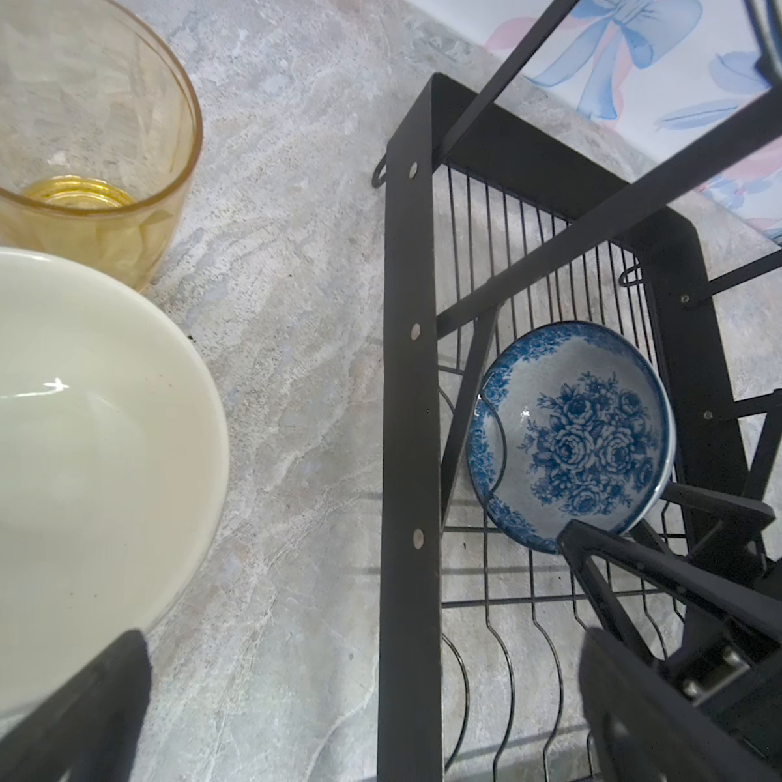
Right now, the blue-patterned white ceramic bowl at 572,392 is 20.6 centimeters from the gripper tips.
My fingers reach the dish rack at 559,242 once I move 7.0 centimeters to the right, 6.6 centimeters up and 9.8 centimeters forward.
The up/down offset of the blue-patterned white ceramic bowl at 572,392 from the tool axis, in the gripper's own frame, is 2.1 centimeters down.
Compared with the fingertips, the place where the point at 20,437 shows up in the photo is higher.
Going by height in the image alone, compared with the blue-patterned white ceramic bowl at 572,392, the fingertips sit lower.
